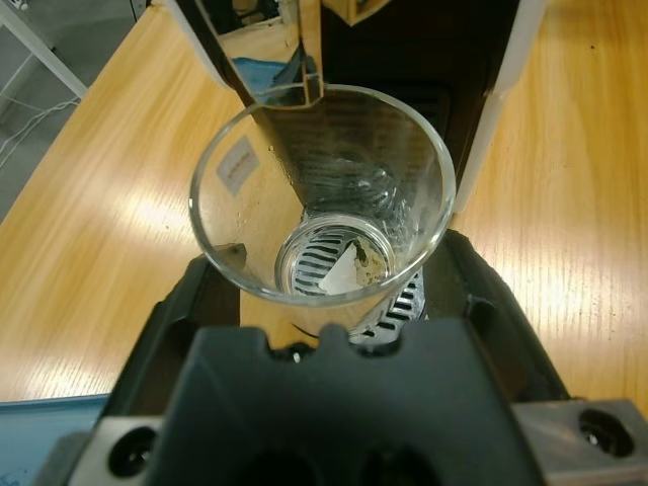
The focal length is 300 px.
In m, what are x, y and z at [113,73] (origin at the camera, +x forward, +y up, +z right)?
(0.346, 0.221, -0.254)

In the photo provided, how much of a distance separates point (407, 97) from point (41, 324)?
0.31 m

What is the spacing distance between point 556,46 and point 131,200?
369 millimetres

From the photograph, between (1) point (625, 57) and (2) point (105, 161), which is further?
(2) point (105, 161)

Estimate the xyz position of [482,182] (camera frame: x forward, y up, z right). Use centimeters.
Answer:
(19.8, 5.3, 10.0)

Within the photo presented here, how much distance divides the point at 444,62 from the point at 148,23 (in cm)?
46.0

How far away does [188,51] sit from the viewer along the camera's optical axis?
1.073 feet

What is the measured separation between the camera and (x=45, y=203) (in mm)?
286

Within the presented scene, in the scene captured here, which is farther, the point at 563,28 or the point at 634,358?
the point at 563,28

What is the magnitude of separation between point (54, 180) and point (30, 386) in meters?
0.20

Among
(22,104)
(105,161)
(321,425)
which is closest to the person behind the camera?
(321,425)

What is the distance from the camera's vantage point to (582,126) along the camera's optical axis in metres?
0.20

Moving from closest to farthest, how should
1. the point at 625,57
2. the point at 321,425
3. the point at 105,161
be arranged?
the point at 321,425 → the point at 625,57 → the point at 105,161

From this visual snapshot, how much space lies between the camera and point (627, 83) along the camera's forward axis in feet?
0.66

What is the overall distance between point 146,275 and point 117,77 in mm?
270

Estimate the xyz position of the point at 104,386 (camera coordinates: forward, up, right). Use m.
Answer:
(0.202, -0.084, -0.154)

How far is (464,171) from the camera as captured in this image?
0.14m

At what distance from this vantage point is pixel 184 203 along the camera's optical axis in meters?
0.25

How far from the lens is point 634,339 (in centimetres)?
15.0

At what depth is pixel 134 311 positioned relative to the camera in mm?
220

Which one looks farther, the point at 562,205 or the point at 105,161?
the point at 105,161

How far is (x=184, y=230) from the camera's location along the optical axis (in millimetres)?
237
